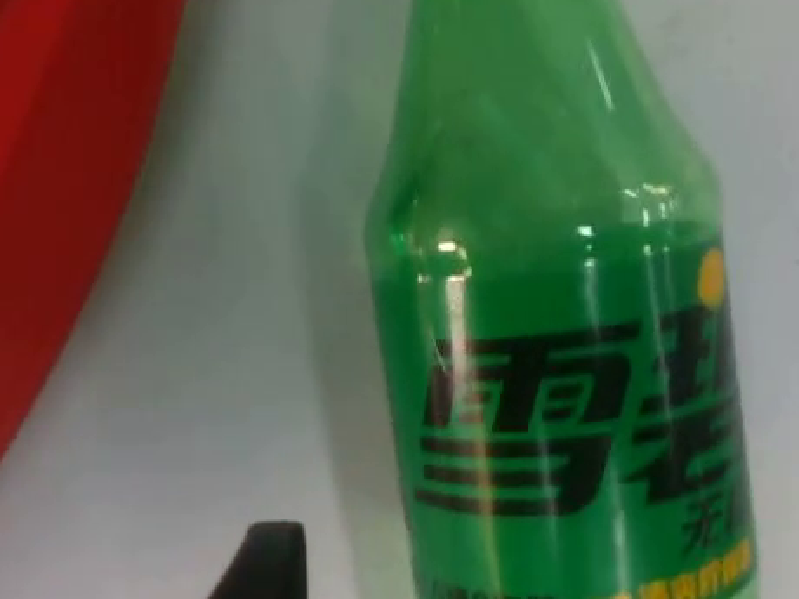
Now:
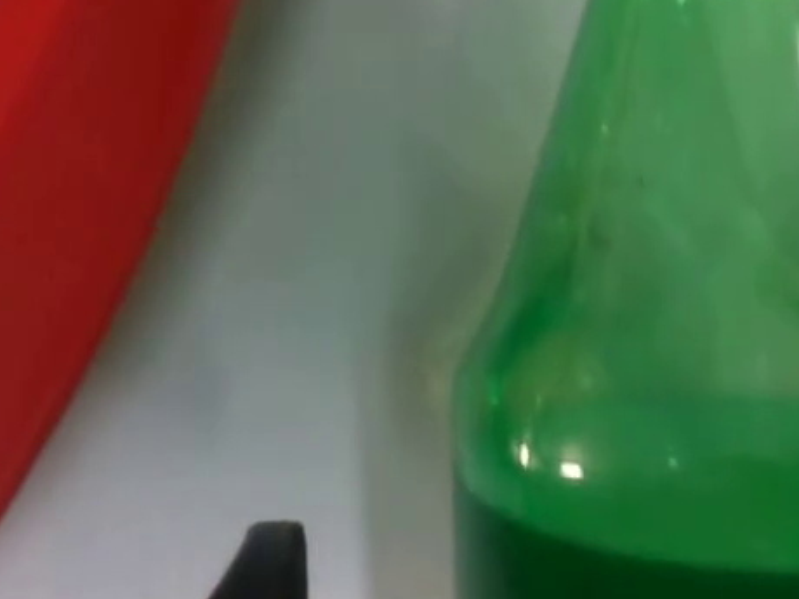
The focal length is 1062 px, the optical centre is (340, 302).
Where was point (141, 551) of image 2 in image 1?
[152, 408]
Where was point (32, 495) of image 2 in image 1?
[65, 372]
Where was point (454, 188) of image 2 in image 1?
[357, 112]
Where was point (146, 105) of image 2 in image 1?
[135, 53]
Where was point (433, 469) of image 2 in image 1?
[365, 324]
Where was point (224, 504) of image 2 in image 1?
[212, 365]
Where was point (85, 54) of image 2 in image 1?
[88, 22]
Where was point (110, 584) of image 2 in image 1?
[130, 436]
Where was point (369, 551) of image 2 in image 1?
[323, 391]
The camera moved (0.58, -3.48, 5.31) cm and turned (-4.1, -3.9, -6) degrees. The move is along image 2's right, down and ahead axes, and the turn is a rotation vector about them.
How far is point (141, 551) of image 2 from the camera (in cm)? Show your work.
Match in image 1: (152, 408)
Lens distortion: small
Without the rotation = (152, 408) rotated by (4.1, 3.9, 6) degrees = (220, 315)
Disparity in y = 315 - 551 = -236 px
Pixels from centre = 315 - 302 = 13 px
Depth = (focal length * move down - pixels from centre * move ahead) / disparity = (1062 * (-3.48) - 13 * 5.31) / (-236) = (-3695.76 - 69.03) / (-236) = -3764.79 / (-236) = 16.0 cm
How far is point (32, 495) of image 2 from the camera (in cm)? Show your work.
Match in image 1: (65, 372)
Lens distortion: small
Without the rotation = (65, 372) rotated by (4.1, 3.9, 6) degrees = (139, 271)
Disparity in y = 271 - 495 = -224 px
Pixels from centre = 271 - 302 = -31 px
Depth = (focal length * move down - pixels from centre * move ahead) / disparity = (1062 * (-3.48) - (-31) * 5.31) / (-224) = (-3695.76 - (-164.61)) / (-224) = -3531.15 / (-224) = 15.8 cm
